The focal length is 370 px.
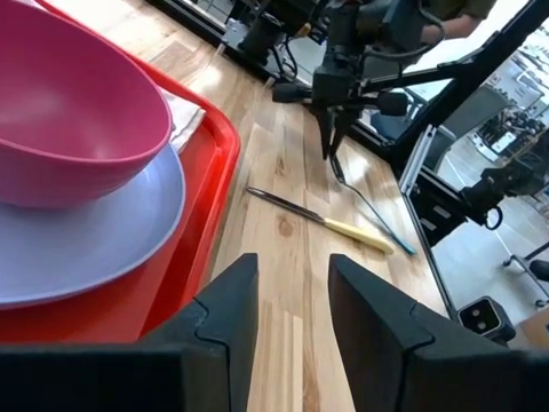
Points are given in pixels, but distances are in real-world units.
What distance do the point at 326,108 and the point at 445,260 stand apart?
2744 millimetres

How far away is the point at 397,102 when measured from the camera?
50.0cm

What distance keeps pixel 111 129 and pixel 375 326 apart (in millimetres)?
263

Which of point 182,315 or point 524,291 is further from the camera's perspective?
point 524,291

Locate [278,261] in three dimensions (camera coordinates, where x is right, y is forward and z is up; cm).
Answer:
(0.4, 36.3, -5.4)

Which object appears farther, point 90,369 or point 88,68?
point 88,68

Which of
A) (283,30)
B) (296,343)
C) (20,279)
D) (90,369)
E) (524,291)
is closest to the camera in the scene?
(90,369)

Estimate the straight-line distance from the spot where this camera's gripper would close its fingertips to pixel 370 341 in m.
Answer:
0.038

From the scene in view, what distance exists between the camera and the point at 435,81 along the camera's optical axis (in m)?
0.729

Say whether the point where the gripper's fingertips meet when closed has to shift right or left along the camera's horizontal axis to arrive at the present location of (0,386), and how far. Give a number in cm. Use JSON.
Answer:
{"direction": "left", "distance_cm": 3.4}

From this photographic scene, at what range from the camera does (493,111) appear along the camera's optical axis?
2537mm

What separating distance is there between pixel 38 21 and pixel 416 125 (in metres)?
0.704

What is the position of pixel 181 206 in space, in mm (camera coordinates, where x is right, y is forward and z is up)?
(-71, 279, 0)

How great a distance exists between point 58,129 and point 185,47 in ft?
1.331

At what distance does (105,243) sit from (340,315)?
20.6cm

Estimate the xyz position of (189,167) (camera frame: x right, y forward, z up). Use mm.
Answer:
(-89, 386, 40)

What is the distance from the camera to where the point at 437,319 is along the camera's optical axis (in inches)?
2.70

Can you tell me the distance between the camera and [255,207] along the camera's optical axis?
407 mm

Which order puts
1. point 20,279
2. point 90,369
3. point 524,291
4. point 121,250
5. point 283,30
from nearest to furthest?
point 90,369, point 20,279, point 121,250, point 283,30, point 524,291

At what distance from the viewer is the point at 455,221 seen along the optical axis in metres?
0.884

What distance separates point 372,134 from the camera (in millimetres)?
828

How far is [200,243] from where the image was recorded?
295 millimetres

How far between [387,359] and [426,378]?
0.013 m

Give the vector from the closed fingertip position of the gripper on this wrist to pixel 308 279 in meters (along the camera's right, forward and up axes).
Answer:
(0.026, 0.263, -0.054)

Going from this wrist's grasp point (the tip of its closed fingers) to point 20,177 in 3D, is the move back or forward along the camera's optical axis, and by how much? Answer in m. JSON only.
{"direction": "forward", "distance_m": 0.068}

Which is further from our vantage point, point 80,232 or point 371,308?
point 80,232

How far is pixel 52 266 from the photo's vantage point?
221 millimetres
